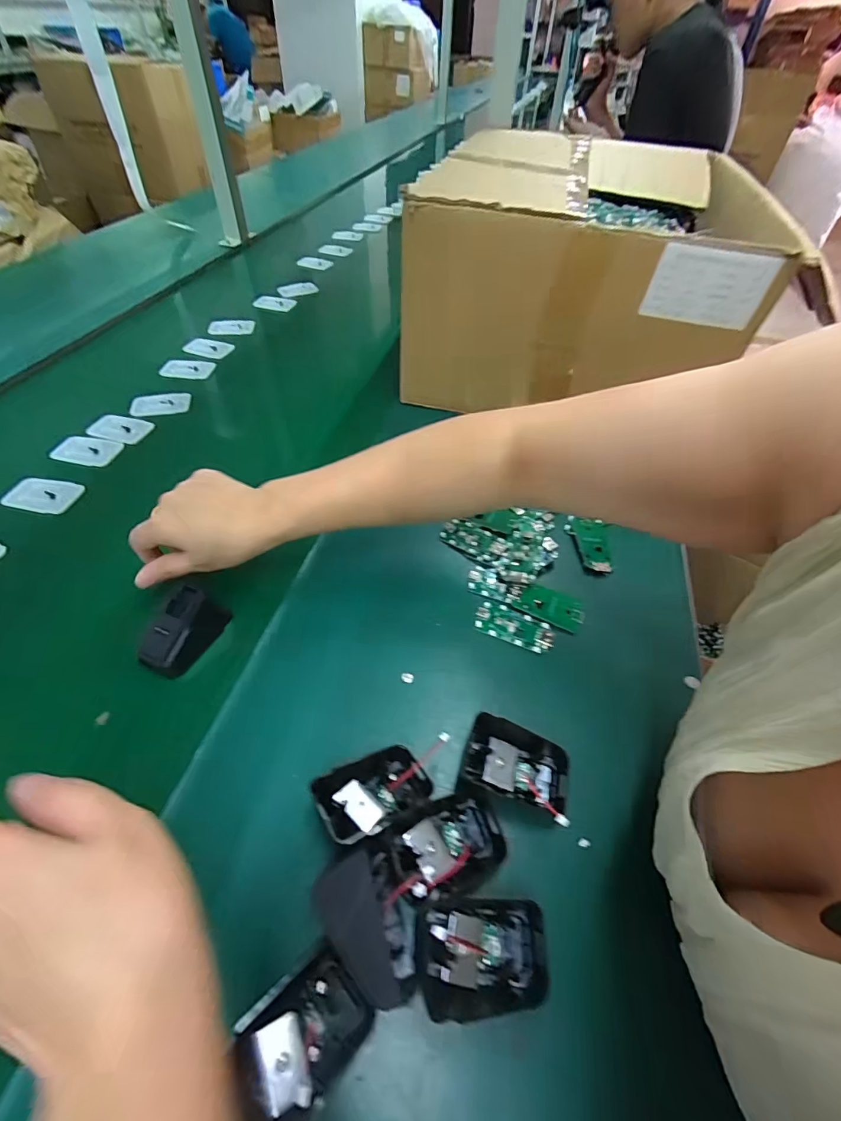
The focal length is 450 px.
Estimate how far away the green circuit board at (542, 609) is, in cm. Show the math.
Edge pixels: (515, 590), (582, 621)
True span ≈ 6.4 cm
Apparent span = √((582 − 515)² + (621 − 590)²) = 74 px
Depth = focal length × true span / apparent span = 450 × 6.4 / 74 = 38.9 cm
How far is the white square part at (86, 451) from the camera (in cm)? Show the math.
Edge pixels: (55, 447), (116, 457)
True span ≈ 7.1 cm
Apparent span = √((116 − 55)² + (457 − 447)²) = 62 px
Depth = focal length × true span / apparent span = 450 × 7.1 / 62 = 51.5 cm
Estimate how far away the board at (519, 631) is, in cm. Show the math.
Edge pixels: (475, 612), (553, 644)
True span ≈ 7.0 cm
Apparent span = √((553 − 475)² + (644 − 612)²) = 84 px
Depth = focal length × true span / apparent span = 450 × 7.0 / 84 = 37.5 cm
